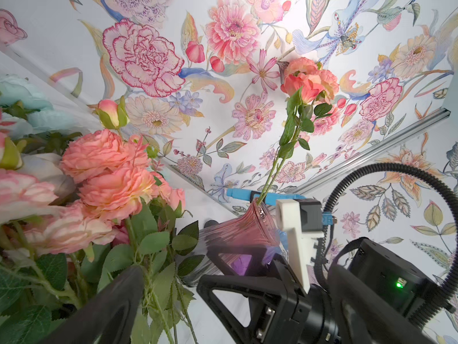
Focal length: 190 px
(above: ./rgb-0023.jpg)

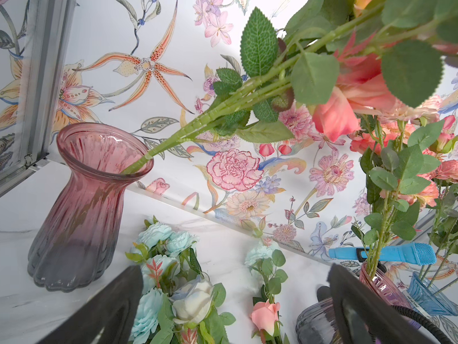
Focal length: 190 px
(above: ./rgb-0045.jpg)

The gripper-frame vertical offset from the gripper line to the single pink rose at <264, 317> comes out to 310 mm down.
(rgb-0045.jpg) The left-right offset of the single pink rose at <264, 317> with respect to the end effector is 53 mm to the right.
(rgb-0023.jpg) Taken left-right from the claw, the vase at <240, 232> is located 9 mm to the right.
